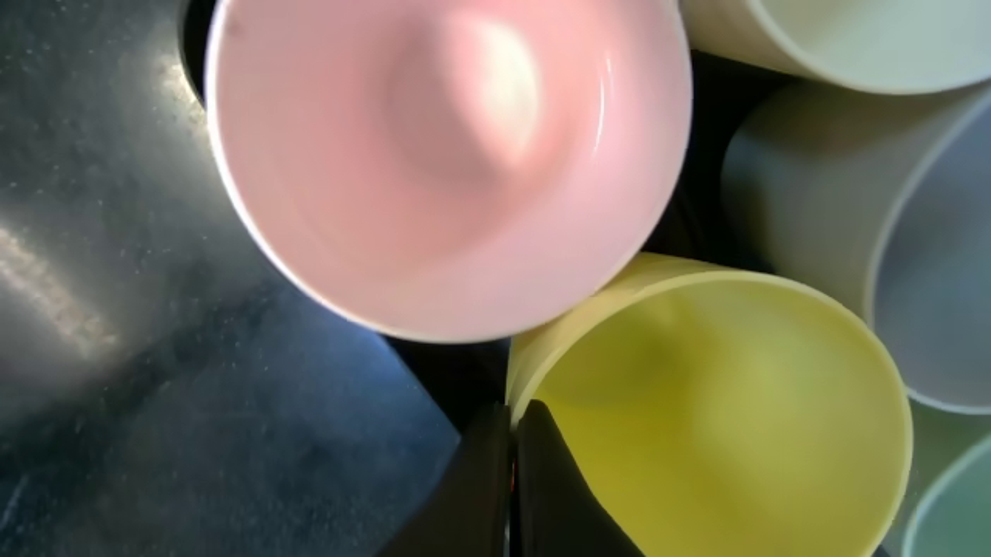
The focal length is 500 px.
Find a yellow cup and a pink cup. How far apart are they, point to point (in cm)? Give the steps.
Yellow cup: at (793, 440), depth: about 11.3 cm
Pink cup: at (449, 133), depth: about 13.2 cm
Offset in the image plane: about 10.9 cm
Depth offset = 13.2 - 11.3 = 1.9 cm
Total distance = sqrt(offset in the image plane^2 + depth offset^2) = sqrt(10.9^2 + 1.9^2) = 11.1 cm
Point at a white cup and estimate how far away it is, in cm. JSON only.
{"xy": [900, 47], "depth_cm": 8.7}
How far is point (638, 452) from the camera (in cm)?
14.1
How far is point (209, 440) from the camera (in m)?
0.198
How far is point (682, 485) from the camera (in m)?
0.129
